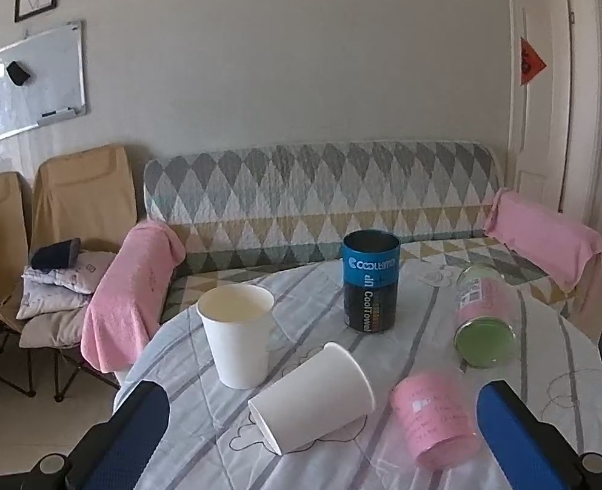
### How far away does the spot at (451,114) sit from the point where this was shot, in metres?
approx. 1.659 m

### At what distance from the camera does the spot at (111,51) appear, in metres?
approx. 1.280 m

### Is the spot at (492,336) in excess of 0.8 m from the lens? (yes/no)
no

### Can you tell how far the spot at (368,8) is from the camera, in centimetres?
approx. 141.2 cm

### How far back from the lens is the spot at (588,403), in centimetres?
approx. 26.7 cm

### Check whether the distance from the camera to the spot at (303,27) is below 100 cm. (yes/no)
no

